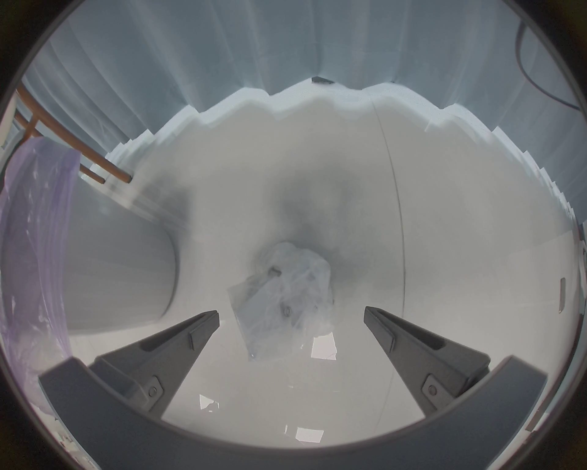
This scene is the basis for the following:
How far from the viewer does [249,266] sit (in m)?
0.189

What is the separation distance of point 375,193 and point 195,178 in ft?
0.981

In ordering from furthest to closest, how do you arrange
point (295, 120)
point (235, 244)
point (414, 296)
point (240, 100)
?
1. point (240, 100)
2. point (295, 120)
3. point (235, 244)
4. point (414, 296)

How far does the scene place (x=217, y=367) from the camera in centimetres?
15.8

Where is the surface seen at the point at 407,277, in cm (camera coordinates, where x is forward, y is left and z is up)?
(15.3, -12.9, -4.7)

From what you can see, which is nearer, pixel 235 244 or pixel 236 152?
pixel 235 244

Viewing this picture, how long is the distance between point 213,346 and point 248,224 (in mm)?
170

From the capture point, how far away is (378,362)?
0.132 m

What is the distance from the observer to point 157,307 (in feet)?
0.548

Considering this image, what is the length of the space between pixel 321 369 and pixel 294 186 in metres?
0.227

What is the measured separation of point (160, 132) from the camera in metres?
0.354

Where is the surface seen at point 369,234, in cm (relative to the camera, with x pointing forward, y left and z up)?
(17.5, -8.9, 0.1)

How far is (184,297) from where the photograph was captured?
19.3cm

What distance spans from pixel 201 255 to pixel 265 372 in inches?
6.90

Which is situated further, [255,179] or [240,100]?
[240,100]

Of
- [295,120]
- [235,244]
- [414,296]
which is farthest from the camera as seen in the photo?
[295,120]

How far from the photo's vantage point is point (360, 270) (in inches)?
6.51

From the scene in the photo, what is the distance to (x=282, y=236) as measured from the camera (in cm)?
19.3

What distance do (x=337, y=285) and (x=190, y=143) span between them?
1.367 feet

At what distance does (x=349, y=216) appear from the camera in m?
0.185

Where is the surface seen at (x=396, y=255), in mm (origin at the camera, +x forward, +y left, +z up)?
(162, -118, -23)

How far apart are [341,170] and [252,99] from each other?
1.014 ft
